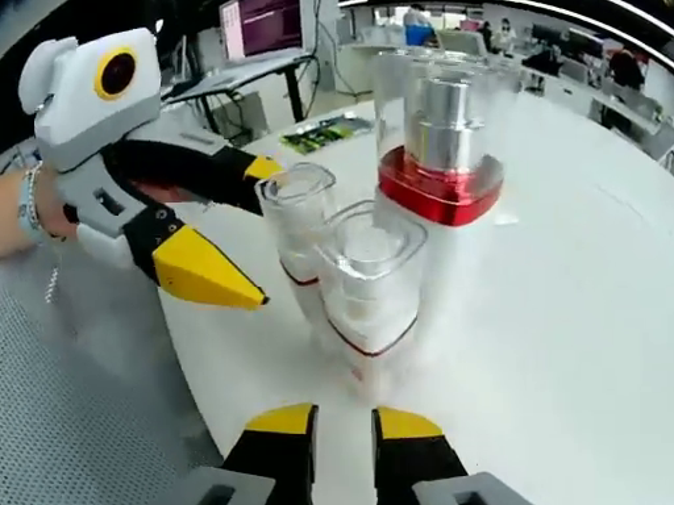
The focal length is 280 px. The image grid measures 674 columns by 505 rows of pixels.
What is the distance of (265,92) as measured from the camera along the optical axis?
1649 millimetres

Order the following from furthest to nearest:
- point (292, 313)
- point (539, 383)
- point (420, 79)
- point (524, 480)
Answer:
point (292, 313), point (539, 383), point (524, 480), point (420, 79)

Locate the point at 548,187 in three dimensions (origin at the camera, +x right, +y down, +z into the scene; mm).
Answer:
(279, -96, 287)

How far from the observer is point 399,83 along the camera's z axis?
71 millimetres

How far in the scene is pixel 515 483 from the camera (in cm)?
9.4

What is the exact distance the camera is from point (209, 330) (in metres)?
0.205

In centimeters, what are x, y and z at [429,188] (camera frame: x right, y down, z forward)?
(2.7, -1.9, 7.8)

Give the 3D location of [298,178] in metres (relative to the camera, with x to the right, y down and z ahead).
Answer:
(-0.015, -0.029, 0.104)

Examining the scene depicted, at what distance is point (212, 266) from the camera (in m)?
0.099

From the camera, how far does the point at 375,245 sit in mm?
78

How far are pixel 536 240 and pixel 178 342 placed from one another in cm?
34.5

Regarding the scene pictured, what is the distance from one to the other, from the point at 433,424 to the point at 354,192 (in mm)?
264

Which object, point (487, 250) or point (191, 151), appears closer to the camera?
point (191, 151)

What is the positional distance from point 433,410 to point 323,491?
82 mm

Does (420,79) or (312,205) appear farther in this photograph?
(312,205)

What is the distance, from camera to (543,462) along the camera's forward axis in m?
0.097

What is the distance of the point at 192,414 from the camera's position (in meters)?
0.158

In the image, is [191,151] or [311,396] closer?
[191,151]

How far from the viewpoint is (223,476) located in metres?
0.050

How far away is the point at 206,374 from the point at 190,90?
751 millimetres

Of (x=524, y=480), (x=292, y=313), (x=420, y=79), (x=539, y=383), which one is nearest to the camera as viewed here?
(x=420, y=79)

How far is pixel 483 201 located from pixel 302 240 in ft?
0.209

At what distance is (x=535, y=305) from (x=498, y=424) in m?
0.101
